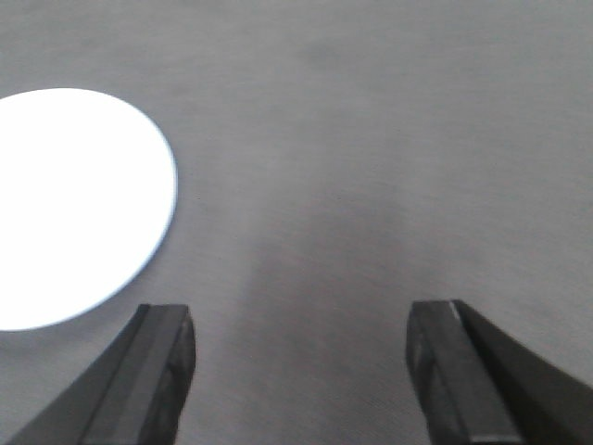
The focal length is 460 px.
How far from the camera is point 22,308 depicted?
29.1 centimetres

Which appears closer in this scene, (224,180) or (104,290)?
(104,290)

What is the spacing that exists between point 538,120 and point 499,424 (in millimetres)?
363

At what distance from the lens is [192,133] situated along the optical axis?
1.224 feet

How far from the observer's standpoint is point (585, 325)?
0.303m

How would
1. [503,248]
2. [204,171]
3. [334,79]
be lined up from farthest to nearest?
[334,79] > [204,171] > [503,248]

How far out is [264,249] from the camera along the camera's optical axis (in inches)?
12.90

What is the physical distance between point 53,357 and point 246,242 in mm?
144

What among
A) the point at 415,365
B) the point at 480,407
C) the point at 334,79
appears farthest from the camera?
the point at 334,79

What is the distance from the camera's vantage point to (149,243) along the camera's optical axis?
1.025ft

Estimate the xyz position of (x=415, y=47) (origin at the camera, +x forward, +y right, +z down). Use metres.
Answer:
(0.417, 0.108, -0.144)

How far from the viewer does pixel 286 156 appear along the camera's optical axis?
36.4cm

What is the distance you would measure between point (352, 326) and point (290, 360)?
0.046 metres

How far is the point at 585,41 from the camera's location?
42.0 centimetres

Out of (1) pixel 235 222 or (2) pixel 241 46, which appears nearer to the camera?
(1) pixel 235 222

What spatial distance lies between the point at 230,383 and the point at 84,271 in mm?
121

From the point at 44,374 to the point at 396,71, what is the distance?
35.2 centimetres

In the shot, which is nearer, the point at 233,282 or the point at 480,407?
the point at 480,407

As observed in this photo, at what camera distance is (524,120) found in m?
0.379

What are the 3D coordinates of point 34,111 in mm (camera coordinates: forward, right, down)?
(356, -201, -74)

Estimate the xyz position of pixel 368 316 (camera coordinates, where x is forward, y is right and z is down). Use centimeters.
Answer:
(30.6, 4.8, 7.3)

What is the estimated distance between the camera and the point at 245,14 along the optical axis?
0.434 metres

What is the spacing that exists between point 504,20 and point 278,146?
0.252 meters
